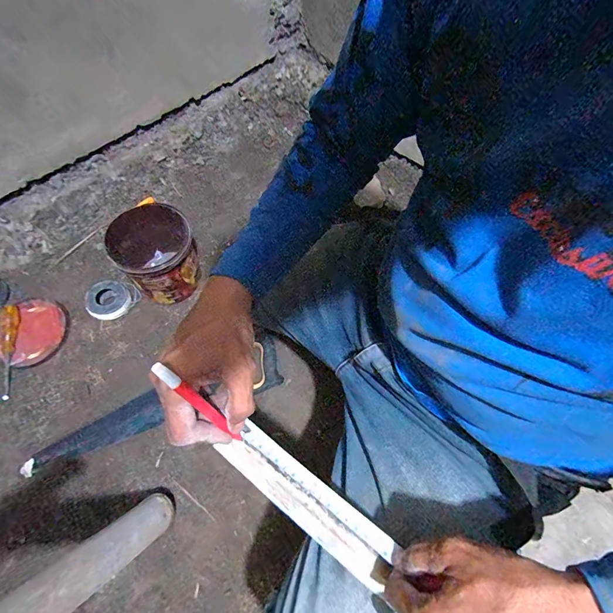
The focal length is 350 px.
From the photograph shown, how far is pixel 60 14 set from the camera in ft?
2.002

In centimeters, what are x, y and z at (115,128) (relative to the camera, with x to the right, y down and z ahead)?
(-47.4, -44.3, 86.6)

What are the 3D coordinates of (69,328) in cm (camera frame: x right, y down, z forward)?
(-51.1, 4.7, 75.2)

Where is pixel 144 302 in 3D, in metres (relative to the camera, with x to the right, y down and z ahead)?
(-0.365, -0.010, 0.786)

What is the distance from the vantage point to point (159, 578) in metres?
0.574

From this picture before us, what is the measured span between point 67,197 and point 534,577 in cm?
107.5

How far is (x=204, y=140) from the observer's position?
0.991 m

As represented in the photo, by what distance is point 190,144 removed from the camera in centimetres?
97.9

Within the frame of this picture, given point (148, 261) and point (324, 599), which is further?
point (148, 261)

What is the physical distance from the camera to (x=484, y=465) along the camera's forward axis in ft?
1.154

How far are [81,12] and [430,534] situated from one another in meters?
0.941

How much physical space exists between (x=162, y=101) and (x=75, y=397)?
740mm

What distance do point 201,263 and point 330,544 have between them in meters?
0.652

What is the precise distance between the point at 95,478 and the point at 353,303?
1.914 ft

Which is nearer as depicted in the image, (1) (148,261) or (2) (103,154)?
(1) (148,261)

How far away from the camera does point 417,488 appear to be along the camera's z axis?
352mm

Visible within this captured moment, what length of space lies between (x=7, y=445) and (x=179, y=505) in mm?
348

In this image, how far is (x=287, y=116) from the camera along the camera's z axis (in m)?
1.026

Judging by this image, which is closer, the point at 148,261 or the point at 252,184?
the point at 148,261

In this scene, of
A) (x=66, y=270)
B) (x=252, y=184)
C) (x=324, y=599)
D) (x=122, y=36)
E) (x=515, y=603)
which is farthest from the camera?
(x=252, y=184)

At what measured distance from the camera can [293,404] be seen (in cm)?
70.1

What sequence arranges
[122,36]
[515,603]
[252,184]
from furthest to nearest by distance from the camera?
[252,184]
[122,36]
[515,603]

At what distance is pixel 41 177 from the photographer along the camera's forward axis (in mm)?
820
